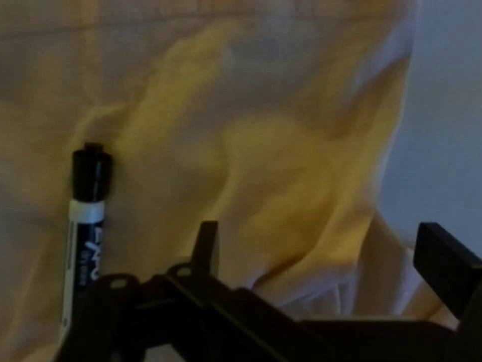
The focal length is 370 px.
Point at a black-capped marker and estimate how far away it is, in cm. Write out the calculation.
Pixel: (85, 236)
Opposite edges: (68, 239), (101, 242)
Apparent size = sqrt((101 - 68)**2 + (242 - 239)**2) = 33 px
Physical size ~ 1.7 cm
Depth = focal length * physical size / apparent size = 370 * 1.7 / 33 = 19.1 cm
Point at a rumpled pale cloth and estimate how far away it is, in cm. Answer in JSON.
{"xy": [207, 146], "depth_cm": 18.3}
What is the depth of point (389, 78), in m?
0.165
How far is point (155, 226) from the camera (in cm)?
19.7
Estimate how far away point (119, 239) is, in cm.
20.2
